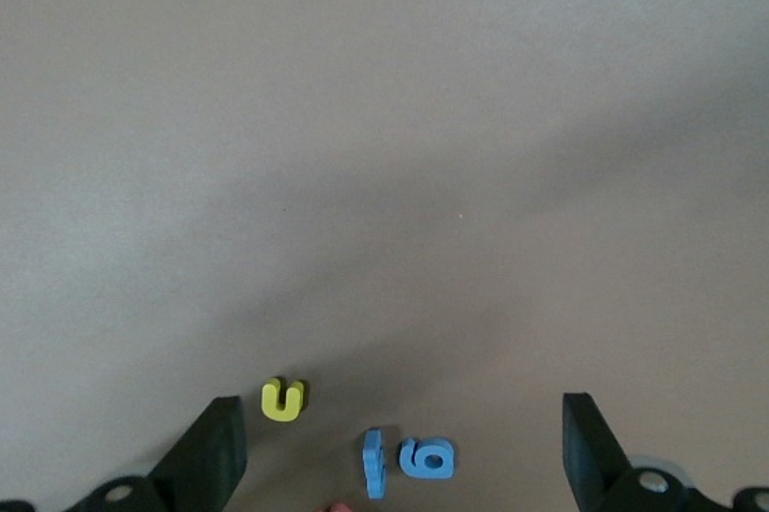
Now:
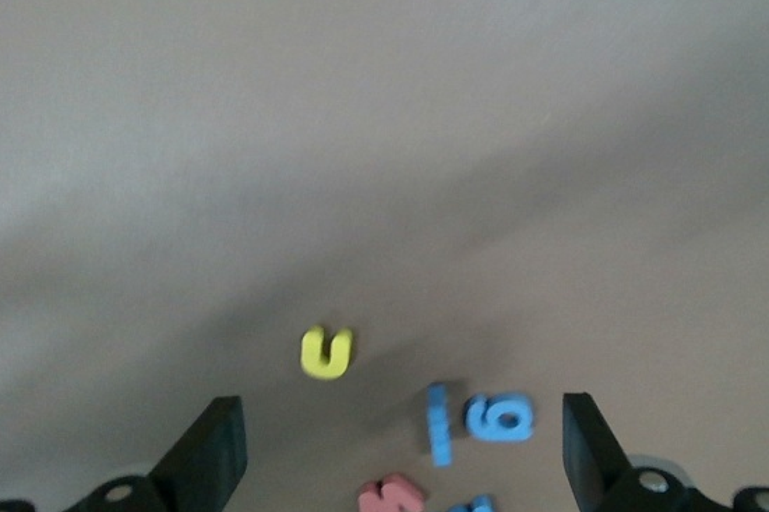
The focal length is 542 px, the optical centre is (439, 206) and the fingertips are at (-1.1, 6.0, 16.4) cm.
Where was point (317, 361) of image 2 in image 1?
[274, 407]
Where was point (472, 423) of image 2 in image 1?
[403, 462]
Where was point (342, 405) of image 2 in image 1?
[294, 444]
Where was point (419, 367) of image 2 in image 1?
[359, 414]
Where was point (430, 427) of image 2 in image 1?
[365, 466]
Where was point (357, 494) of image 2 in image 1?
out of view
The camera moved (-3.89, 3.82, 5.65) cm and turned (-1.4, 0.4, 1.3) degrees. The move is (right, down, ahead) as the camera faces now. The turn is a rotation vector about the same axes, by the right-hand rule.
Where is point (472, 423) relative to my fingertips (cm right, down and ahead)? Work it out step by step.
Same point in image 1: (403, 462)
Lens distortion: small
Without the rotation = (403, 462) rotated by (1.4, -0.4, -1.3) degrees = (405, 447)
Disparity in x = 405 - 472 = -67 px
Pixels from centre = 405 - 439 = -34 px
Depth = (focal length · move right - pixels from centre · move ahead) / disparity = (542 · (-3.89) - (-34) · 5.65) / (-67) = (-2108.38 - (-192.1)) / (-67) = -1916.28 / (-67) = 28.6 cm
Right of the camera = (x - centre x) · depth / focal length = (472 - 439) · 28.6 / 542 = 1.7 cm
Down from the camera = (y - centre y) · depth / focal length = (423 - 206) · 28.6 / 542 = 11.5 cm
Offset = (right, down, depth) - fingertips = (1.7, 11.5, 28.6) - (-1.1, 6.0, 16.4) = (2.8, 5.5, 12.2) cm
Between the fingers? no
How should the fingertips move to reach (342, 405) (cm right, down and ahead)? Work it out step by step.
Same point in image 1: (294, 444)
Lens distortion: small
Without the rotation = (294, 444) rotated by (1.4, -0.4, -1.3) degrees = (297, 432)
Disparity in x = 297 - 342 = -45 px
Pixels from centre = 297 - 439 = -142 px
Depth = (focal length · move right - pixels from centre · move ahead) / disparity = (542 · (-3.89) - (-142) · 5.65) / (-45) = (-2108.38 - (-802.3)) / (-45) = -1306.08 / (-45) = 29.0 cm
Right of the camera = (x - centre x) · depth / focal length = (342 - 439) · 29.0 / 542 = -5.2 cm
Down from the camera = (y - centre y) · depth / focal length = (405 - 206) · 29.0 / 542 = 10.6 cm
Offset = (right, down, depth) - fingertips = (-5.2, 10.6, 29.0) - (-1.1, 6.0, 16.4) = (-4.1, 4.6, 12.6) cm
Between the fingers? no
